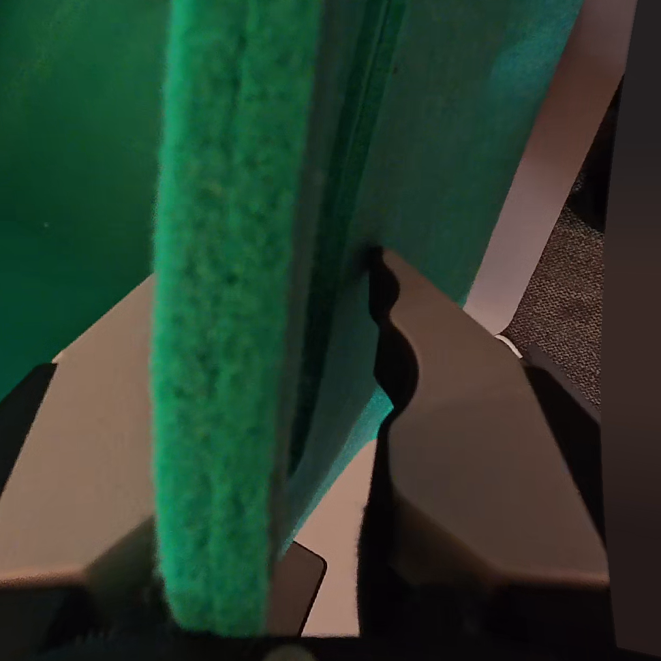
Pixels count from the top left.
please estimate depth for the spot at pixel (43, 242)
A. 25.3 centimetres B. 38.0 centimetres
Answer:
B.
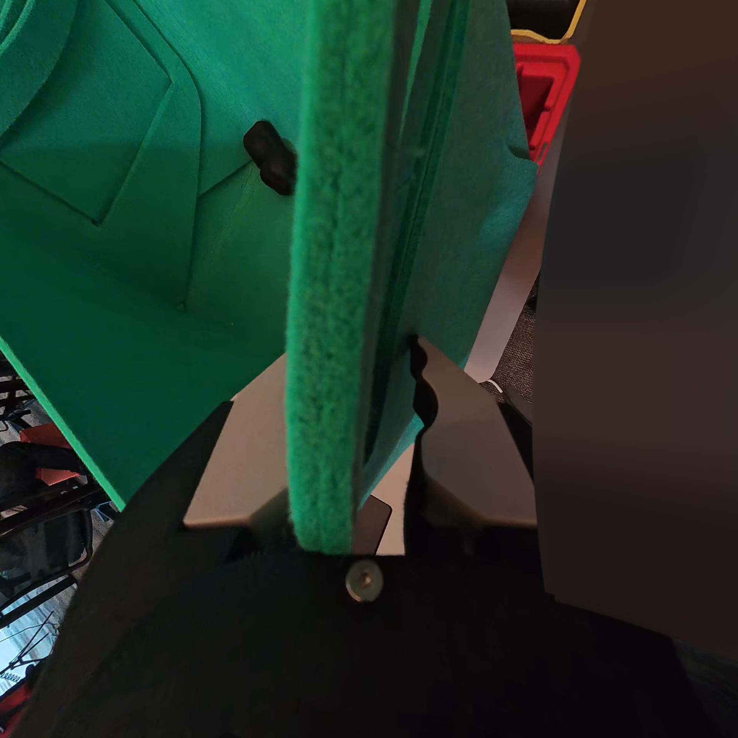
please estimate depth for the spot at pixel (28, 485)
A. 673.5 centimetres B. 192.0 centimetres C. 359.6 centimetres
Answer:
B.
